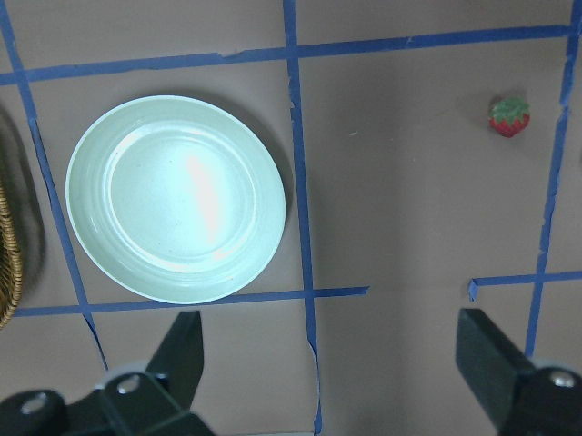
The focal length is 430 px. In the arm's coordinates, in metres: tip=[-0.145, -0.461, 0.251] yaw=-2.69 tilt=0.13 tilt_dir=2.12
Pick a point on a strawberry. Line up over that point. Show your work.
Strawberry: at (507, 113)
Where the gripper would land: (312, 170)
Error right in the picture ~ 0.162 m
Error up in the picture ~ 0.052 m
Picture right, in the arm's axes = (cos(yaw), sin(yaw)) = (cos(-2.69), sin(-2.69)) = (-0.900, -0.436)
Picture up, in the arm's axes = (-sin(yaw), cos(yaw)) = (0.436, -0.900)
Move = error right * picture right + error up * picture up = 0.162 * (-0.900, -0.436) + 0.052 * (0.436, -0.900) = (-0.123, -0.117) m
Target = tip + move = (-0.145, -0.461) + (-0.123, -0.117) = (-0.268, -0.578) m
Length of the move = sqrt((-0.123)**2 + (-0.117)**2) = 0.170 m
Lined up to begin with (within 0.02 m)? 0.170 >= 0.02, so no
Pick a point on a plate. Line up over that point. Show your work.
Plate: at (176, 197)
Where the gripper would land: (312, 170)
Error right in the picture ~ -0.127 m
Error up in the picture ~ -0.022 m
Picture right, in the arm's axes = (cos(yaw), sin(yaw)) = (cos(-2.69), sin(-2.69)) = (-0.900, -0.436)
Picture up, in the arm's axes = (-sin(yaw), cos(yaw)) = (0.436, -0.900)
Move = error right * picture right + error up * picture up = -0.127 * (-0.900, -0.436) + (-0.022) * (0.436, -0.900) = (0.105, 0.075) m
Target = tip + move = (-0.145, -0.461) + (0.105, 0.075) = (-0.040, -0.386) m
Length of the move = sqrt(0.105**2 + 0.075**2) = 0.129 m
Lined up to begin with (within 0.02 m)? 0.129 >= 0.02, so no
